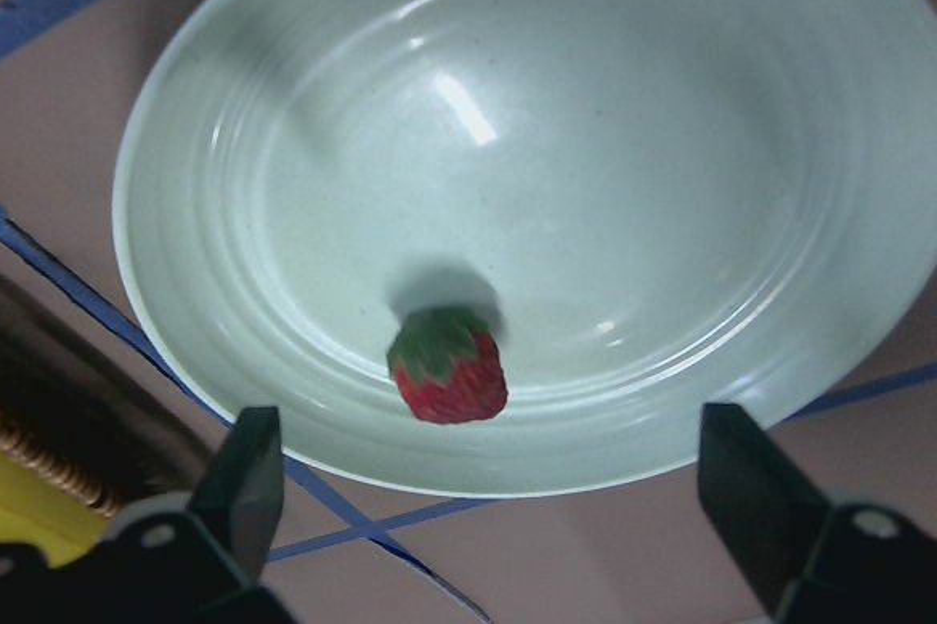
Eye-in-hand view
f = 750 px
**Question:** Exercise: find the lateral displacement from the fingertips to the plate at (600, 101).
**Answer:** Roughly 2.5 cm to the right.

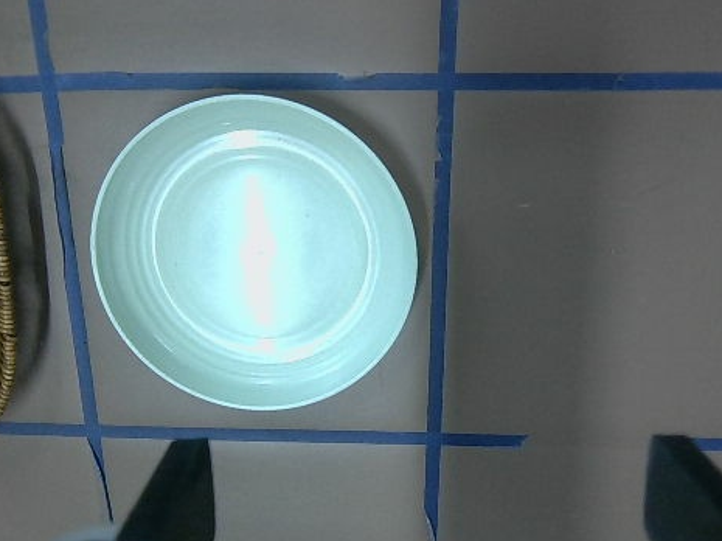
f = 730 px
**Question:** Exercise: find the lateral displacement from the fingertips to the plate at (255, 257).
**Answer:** Roughly 9.3 cm to the left.

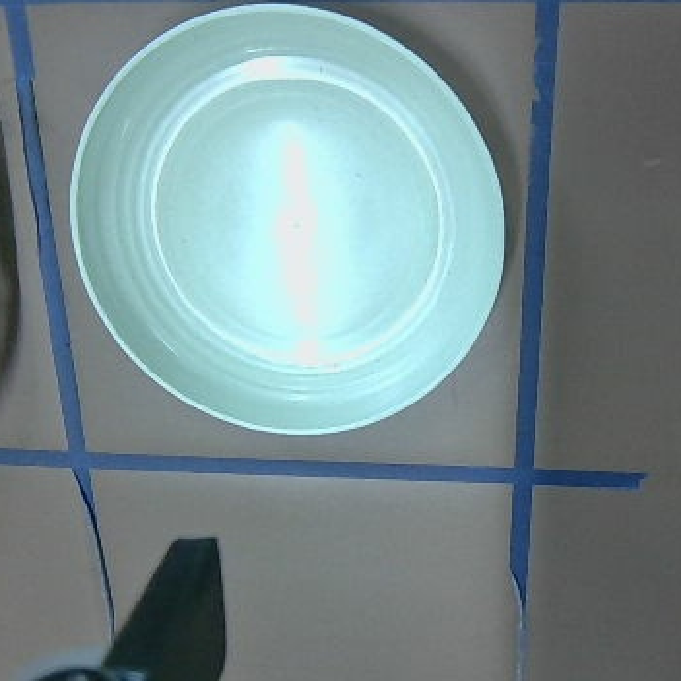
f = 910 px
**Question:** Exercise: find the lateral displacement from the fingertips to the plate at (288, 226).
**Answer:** Roughly 8.2 cm to the left.

